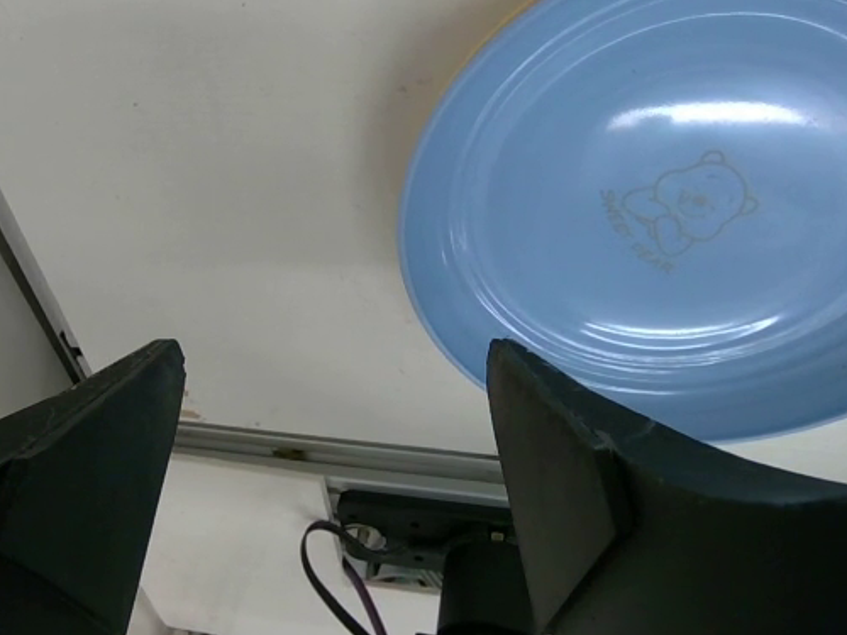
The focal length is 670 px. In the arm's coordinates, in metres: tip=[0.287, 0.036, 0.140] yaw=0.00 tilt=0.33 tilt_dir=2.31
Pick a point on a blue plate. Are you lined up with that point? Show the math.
Blue plate: pixel (649, 190)
Going straight down, the gripper lands at: (415, 125)
Error right in the image ~ 0.086 m
Error up in the image ~ -0.012 m
Image right, in the arm's axes = (cos(yaw), sin(yaw)) = (cos(0.00), sin(0.00)) = (1.000, 0.000)
Image up, in the arm's axes = (-sin(yaw), cos(yaw)) = (0.000, 1.000)
Move = error right * image right + error up * image up = 0.086 * (1.000, 0.000) + (-0.012) * (0.000, 1.000) = (0.086, -0.012) m
Target = tip + move = (0.287, 0.036) + (0.086, -0.012) = (0.373, 0.024) m
Distance to move = sqrt(0.086**2 + (-0.012)**2) = 0.087 m
Lined up (within 0.02 m)? 0.087 >= 0.02, so no
